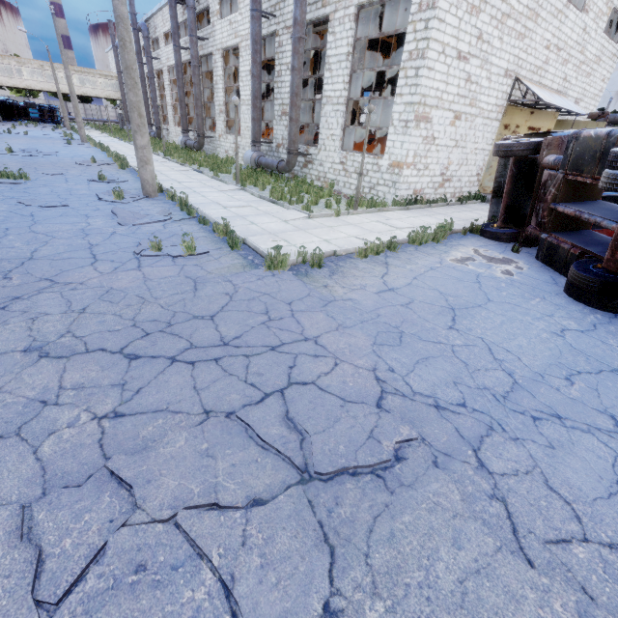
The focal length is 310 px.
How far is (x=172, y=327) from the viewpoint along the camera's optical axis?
414 centimetres

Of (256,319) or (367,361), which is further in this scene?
(256,319)

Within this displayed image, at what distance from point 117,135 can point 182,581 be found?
4609cm

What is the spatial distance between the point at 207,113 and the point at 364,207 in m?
22.5

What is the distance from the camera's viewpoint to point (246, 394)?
3.22 meters

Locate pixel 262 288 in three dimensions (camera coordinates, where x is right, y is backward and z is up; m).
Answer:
(-0.82, -5.39, 0.36)

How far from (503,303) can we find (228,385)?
5101 millimetres

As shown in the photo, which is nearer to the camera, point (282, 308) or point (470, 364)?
point (470, 364)

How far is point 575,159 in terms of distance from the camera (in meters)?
6.70

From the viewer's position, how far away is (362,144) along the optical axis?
1705 centimetres

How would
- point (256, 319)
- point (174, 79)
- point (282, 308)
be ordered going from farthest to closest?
point (174, 79) → point (282, 308) → point (256, 319)

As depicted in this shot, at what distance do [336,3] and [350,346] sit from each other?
15974 mm

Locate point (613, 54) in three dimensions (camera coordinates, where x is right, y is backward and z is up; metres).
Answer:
(18.27, -18.53, 15.26)

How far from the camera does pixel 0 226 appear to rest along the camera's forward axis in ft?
22.9

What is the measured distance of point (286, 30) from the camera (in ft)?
51.7

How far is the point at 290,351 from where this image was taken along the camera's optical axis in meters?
3.92

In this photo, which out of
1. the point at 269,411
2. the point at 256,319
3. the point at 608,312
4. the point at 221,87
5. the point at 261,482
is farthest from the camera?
the point at 221,87

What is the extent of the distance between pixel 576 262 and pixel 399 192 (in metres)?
7.70

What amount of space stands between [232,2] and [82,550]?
114 feet

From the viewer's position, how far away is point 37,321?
4023 millimetres

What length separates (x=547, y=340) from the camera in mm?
4668

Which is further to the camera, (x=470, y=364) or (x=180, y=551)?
(x=470, y=364)

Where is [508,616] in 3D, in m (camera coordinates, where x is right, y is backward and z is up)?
(1.17, -1.81, -1.80)
